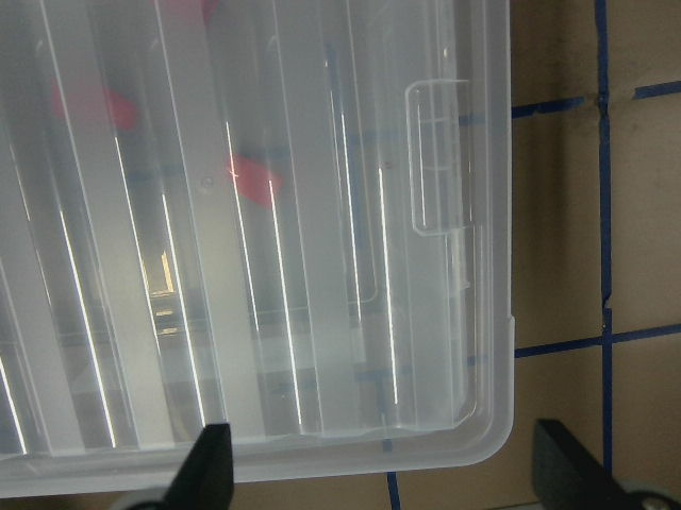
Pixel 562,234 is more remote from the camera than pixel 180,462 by 15 cm.
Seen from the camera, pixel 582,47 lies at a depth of 43 cm.
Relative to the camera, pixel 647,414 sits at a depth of 53 cm.
